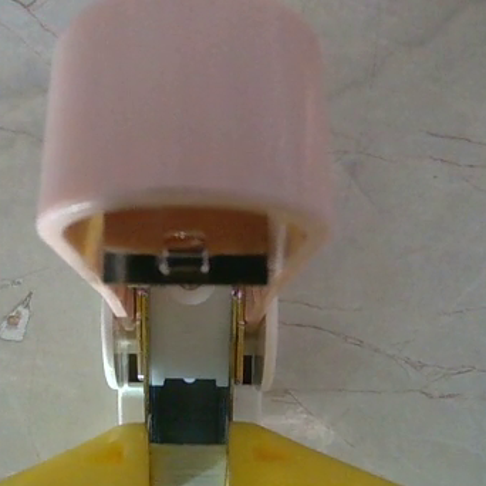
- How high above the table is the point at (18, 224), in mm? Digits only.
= 0
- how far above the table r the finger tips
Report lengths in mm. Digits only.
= 22
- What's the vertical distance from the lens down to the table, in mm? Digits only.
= 106
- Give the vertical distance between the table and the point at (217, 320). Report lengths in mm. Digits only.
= 23
